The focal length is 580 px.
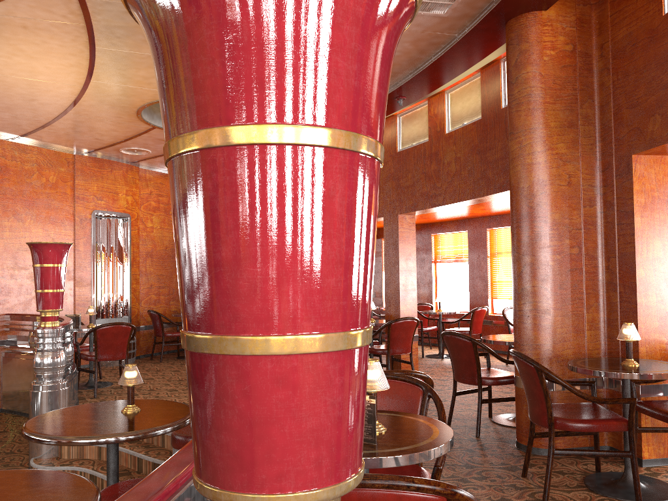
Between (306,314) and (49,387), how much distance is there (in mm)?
5196

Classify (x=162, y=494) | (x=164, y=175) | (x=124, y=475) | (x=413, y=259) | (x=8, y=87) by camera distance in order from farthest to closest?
(x=164, y=175)
(x=413, y=259)
(x=8, y=87)
(x=124, y=475)
(x=162, y=494)

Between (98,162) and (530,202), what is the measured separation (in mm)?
6915

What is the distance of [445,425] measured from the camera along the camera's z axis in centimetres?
210

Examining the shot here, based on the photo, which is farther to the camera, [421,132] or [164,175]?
[164,175]

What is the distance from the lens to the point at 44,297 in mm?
5137

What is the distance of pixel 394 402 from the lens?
8.67 feet

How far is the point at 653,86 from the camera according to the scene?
11.9 feet

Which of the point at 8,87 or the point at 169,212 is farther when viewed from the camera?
the point at 169,212

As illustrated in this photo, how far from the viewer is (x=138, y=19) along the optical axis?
2.36ft

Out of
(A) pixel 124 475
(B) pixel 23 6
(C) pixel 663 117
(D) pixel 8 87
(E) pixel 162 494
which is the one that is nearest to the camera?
(E) pixel 162 494

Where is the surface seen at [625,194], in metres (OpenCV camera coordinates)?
(1.97, -0.43, 3.92)

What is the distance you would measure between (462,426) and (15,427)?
5.12 metres

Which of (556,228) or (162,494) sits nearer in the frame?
(162,494)

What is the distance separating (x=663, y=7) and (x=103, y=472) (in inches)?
204

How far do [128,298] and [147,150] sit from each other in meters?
2.40

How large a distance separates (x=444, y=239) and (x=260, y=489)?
33.1 ft

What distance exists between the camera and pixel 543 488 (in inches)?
128

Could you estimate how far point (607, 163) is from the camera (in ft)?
13.4

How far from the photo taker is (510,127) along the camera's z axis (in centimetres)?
429

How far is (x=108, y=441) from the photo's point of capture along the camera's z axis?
264 centimetres

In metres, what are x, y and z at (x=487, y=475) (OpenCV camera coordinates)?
(0.97, 1.37, 3.65)

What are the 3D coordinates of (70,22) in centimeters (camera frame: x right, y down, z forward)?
(-197, -176, 432)
